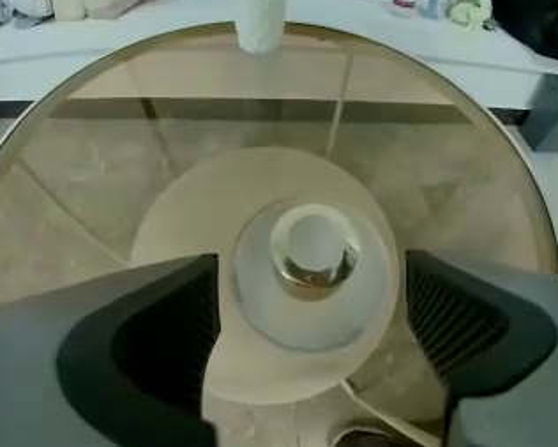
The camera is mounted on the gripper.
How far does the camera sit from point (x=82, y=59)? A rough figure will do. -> around 657 mm
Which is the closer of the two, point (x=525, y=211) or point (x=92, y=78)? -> point (x=525, y=211)
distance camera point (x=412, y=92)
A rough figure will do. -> around 347 mm
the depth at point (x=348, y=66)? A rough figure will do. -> around 393 mm
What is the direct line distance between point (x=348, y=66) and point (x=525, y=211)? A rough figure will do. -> around 354 mm
